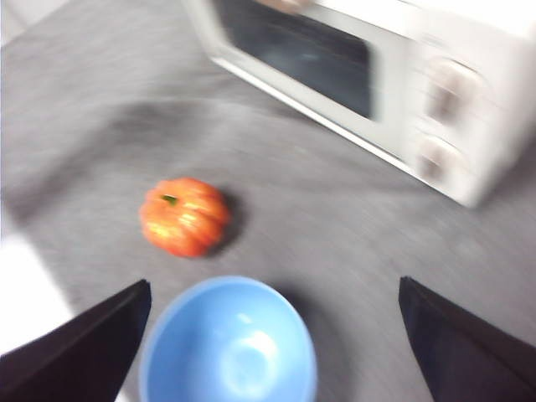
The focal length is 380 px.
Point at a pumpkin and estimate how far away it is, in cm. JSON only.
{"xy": [183, 215], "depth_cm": 36.9}
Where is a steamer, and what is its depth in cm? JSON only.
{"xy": [352, 75], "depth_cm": 32.8}
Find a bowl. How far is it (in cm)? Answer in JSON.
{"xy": [229, 338], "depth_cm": 35.0}
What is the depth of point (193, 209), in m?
0.372
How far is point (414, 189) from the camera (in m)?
0.388
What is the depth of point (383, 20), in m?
0.250
